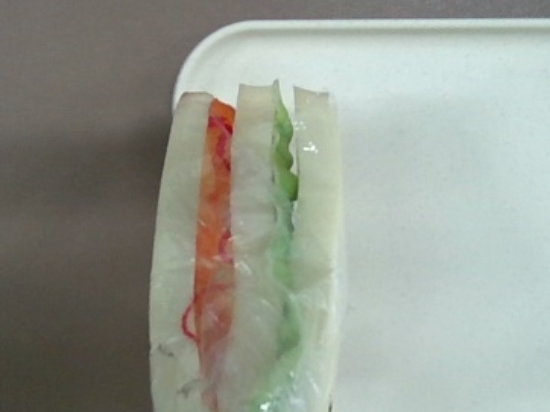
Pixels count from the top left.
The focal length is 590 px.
Input: I want to know how far the sandwich located at x=248, y=309 is from the camera. Give it in cm. Digits only.
Output: 13.7
Input: What's the camera depth reading for the tray located at x=535, y=278, in cm? Digits only.
Output: 26.2
Input: Estimate the distance between the camera and the point at x=146, y=133. Give it in cm. Digits only.
Output: 26.5
